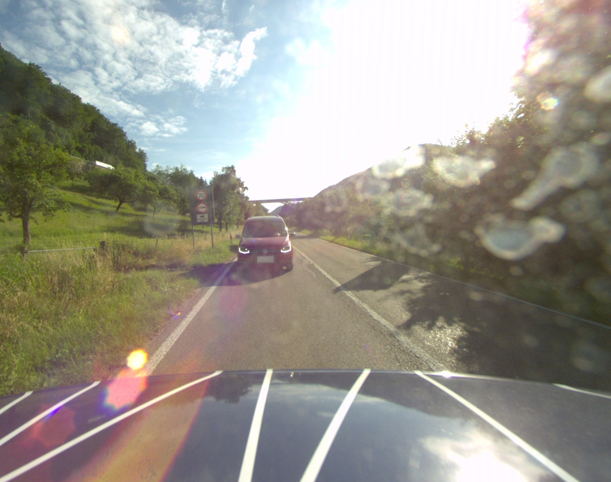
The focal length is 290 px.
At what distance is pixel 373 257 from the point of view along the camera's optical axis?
1332 centimetres

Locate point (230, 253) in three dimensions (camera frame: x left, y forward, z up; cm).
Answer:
(400, 1470, -66)

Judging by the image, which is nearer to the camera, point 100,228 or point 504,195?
point 504,195

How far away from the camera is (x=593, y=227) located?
666 centimetres

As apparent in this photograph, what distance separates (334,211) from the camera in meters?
35.1

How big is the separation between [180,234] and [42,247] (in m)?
16.6

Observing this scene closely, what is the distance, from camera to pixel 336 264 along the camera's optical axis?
1109 cm

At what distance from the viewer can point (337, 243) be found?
2006cm

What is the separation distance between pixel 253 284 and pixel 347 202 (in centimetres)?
2877

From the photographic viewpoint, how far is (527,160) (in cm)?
642

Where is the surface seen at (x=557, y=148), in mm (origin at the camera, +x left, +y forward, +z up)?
(-5454, 7010, 2052)

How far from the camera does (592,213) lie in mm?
7390

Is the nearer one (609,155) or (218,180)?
(609,155)

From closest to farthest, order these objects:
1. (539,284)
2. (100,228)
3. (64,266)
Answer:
1. (64,266)
2. (539,284)
3. (100,228)

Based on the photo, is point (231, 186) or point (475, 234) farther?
point (231, 186)

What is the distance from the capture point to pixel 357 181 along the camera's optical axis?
1954 inches

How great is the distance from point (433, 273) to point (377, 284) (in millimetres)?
2176

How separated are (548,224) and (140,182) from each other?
38.1 meters

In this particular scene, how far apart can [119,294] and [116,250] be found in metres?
5.32

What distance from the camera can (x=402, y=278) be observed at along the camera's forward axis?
8556 millimetres

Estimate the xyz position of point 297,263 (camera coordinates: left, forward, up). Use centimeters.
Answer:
(40, 1165, -88)

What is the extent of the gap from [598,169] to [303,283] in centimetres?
589

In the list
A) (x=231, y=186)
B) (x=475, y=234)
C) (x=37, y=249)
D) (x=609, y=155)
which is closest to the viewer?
(x=609, y=155)
